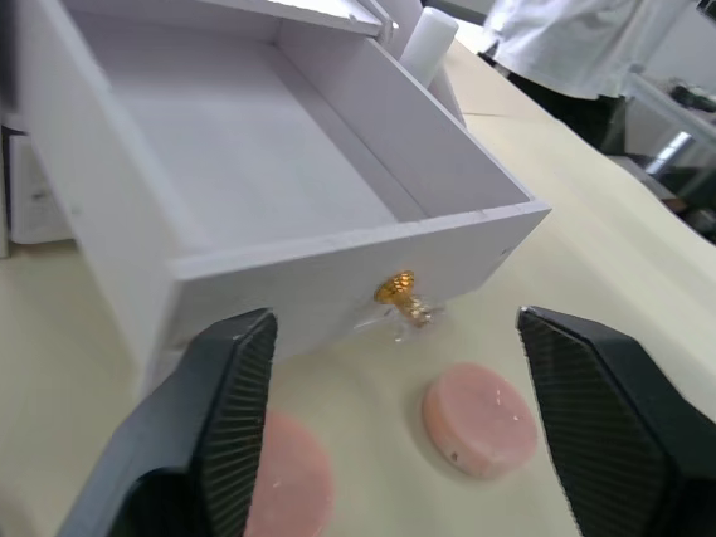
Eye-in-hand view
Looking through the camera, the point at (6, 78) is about 15.2 cm away.
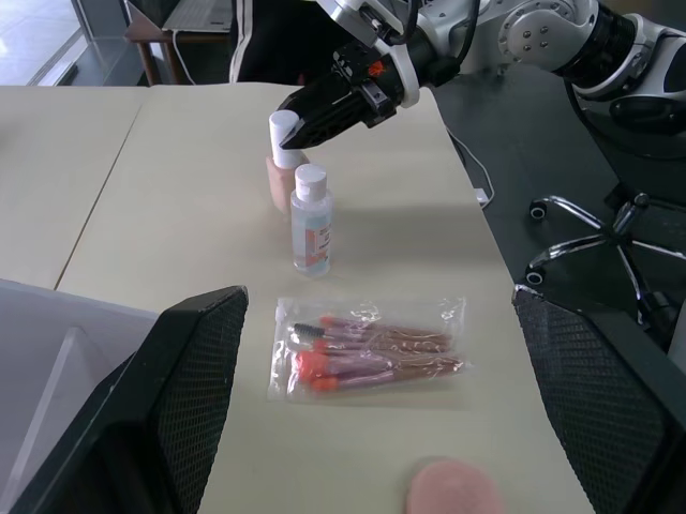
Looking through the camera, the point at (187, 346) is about 6.7 cm away.
